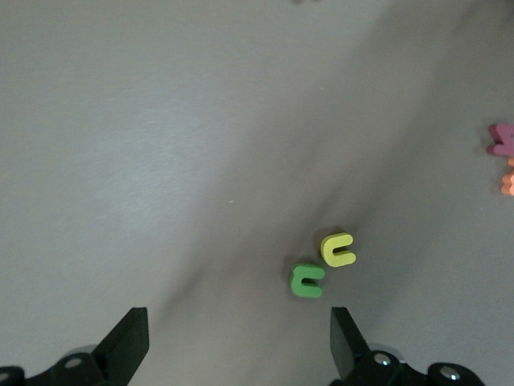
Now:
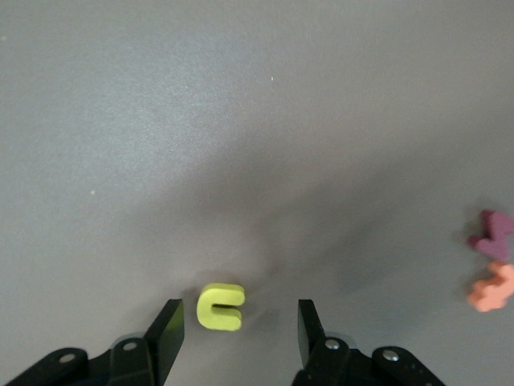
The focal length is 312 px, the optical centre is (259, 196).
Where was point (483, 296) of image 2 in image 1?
[510, 184]
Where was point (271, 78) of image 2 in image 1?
[321, 87]
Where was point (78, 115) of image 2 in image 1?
[208, 153]
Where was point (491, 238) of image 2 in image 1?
[502, 142]
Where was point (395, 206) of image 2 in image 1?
[429, 143]
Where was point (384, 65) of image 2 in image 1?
[389, 54]
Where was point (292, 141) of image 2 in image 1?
[348, 123]
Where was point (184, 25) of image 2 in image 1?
[256, 73]
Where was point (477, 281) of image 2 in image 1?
[503, 176]
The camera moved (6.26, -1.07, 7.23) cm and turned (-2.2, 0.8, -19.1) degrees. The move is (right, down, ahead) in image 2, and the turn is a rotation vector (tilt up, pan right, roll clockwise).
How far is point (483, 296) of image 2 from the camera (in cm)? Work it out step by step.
Match in image 1: (510, 184)
Lens distortion: small
Corrected for the turn = (510, 184) rotated by (2.2, -0.8, 19.1) degrees = (495, 253)
Disparity in y = 253 - 296 = -43 px
Pixels from centre = 253 - 196 = 57 px
Depth = (focal length * move down - pixels from centre * move ahead) / disparity = (312 * (-1.07) - 57 * 7.23) / (-43) = (-333.84 - 412.11) / (-43) = -745.95 / (-43) = 17.3 cm
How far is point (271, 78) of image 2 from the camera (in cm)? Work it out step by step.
Match in image 1: (321, 87)
Lens distortion: small
Corrected for the turn = (321, 87) rotated by (2.2, -0.8, 19.1) degrees = (352, 100)
Disparity in x = 352 - 271 = 81 px
Pixels from centre = 352 - 259 = 93 px
Depth = (focal length * move right - pixels from centre * move ahead) / disparity = (312 * 6.26 - 93 * 7.23) / 81 = (1953.12 - 672.39) / 81 = 1280.73 / 81 = 15.8 cm
